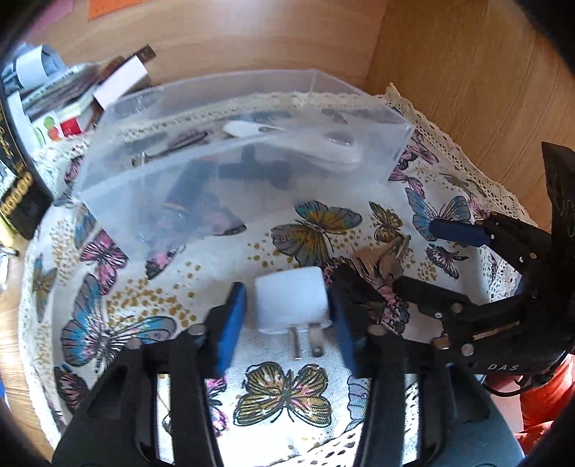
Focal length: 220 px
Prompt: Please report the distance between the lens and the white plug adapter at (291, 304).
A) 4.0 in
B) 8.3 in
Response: A

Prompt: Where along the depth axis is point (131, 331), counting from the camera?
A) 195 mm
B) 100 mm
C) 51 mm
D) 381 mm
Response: B

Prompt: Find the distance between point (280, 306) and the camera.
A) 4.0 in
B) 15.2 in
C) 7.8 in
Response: A

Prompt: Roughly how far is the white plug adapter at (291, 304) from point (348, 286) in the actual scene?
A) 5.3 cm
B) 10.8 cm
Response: A

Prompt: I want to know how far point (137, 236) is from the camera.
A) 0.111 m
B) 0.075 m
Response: A

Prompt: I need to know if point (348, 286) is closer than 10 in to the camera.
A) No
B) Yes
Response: B

